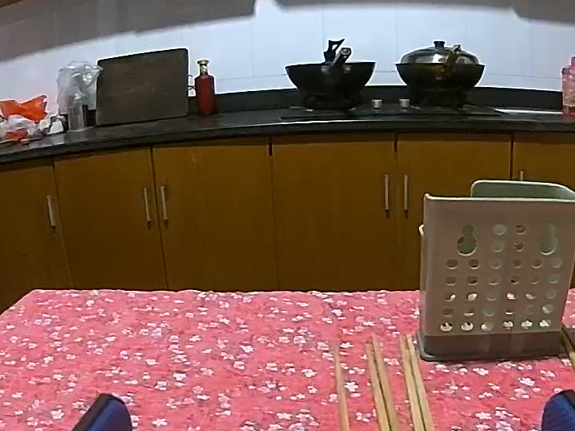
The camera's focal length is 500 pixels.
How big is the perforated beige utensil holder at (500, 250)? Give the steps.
Actual size ≈ 16.0 cm
Edge pixels: (500, 357), (504, 181)
Size in pixels = √((504 - 500)² + (357 - 181)²) = 176 px
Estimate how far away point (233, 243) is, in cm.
158.7
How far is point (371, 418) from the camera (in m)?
0.349
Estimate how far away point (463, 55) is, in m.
1.617
